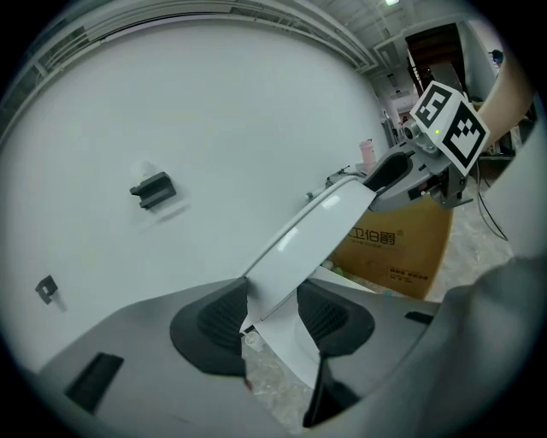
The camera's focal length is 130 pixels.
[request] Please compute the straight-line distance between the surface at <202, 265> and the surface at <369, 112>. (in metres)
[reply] 3.121 metres
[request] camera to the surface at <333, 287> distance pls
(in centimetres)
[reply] 6.8 centimetres
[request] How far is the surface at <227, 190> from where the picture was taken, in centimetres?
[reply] 64.8 centimetres
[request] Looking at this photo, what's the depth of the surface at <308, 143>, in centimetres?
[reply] 88.4 centimetres
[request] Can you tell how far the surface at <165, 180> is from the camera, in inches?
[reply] 18.5 inches
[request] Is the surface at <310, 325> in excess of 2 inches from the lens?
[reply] yes
